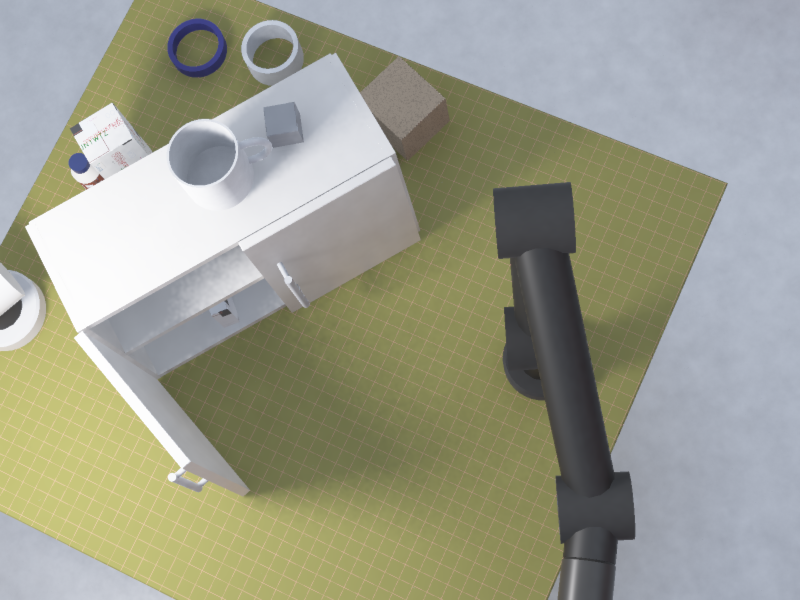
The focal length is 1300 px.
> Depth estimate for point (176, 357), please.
I'd estimate 1.99 m.
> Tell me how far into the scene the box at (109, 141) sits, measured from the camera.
Somewhere near 1.89 m.
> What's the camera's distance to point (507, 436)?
Roughly 1.91 m from the viewpoint.
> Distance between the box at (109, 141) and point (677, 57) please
The distance is about 1.55 m.
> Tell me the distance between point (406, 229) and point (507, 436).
Approximately 0.34 m.
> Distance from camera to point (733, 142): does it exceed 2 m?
yes
